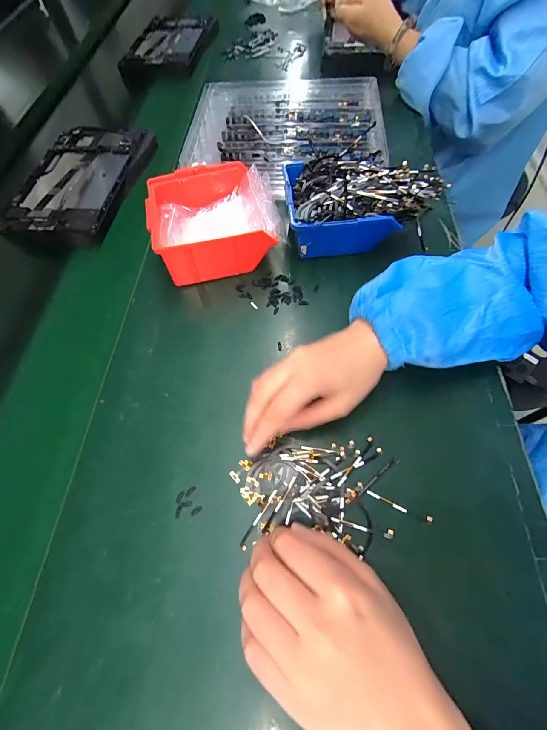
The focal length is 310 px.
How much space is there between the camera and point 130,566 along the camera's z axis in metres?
0.247

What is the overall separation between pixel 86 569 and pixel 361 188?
44.2cm

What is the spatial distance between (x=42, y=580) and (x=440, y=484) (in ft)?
1.084

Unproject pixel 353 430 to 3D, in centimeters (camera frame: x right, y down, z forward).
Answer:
(7.1, 5.9, 28.9)

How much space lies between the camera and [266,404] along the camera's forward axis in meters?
0.250

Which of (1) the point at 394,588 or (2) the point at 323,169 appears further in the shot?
(2) the point at 323,169

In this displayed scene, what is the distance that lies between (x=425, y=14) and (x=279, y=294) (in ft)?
2.166

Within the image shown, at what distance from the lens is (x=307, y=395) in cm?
24.1

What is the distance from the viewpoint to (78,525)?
0.260m

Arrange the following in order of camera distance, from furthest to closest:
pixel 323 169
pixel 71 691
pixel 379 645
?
pixel 323 169, pixel 71 691, pixel 379 645

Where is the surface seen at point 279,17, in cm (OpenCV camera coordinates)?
(1.2, -78.5, 66.6)

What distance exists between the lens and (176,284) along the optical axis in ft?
1.204

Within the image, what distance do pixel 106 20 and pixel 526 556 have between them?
6.382 feet

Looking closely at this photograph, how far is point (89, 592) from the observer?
0.787 feet

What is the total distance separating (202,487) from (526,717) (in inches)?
10.21

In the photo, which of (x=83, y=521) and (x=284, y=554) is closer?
(x=284, y=554)

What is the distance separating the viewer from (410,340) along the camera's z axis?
0.262 meters

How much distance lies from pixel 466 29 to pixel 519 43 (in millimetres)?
93

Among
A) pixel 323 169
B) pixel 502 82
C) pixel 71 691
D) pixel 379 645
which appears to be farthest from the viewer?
pixel 502 82

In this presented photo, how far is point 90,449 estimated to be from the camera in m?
0.289

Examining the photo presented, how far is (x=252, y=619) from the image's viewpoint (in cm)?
18.1

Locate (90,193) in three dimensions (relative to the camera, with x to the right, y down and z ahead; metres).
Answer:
(-0.276, -0.257, 0.439)

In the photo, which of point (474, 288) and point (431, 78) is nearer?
point (474, 288)
